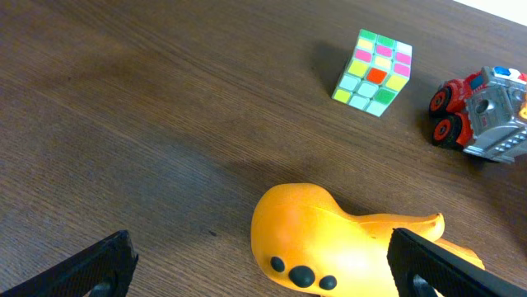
Is the truck at (x=486, y=113) right of the gripper or left of it?
Right.
Robot, how far up or down in your own frame do you need to shift to line up with the cube at (x=374, y=73)?
Up 0.025 m.
How far ahead of the fingertips is the truck at (x=486, y=113), measured along the gripper's pointing direction?
0.150 m.
What is the separation between the fingertips and the orange toy at (x=346, y=242)?
0.071 m.
what sideways move puts the gripper in line with the cube at (x=374, y=73)?
Right 0.104 m.
How much more must the gripper move forward for its fingers to be level with the cube at (x=374, y=73)?
0.188 m.
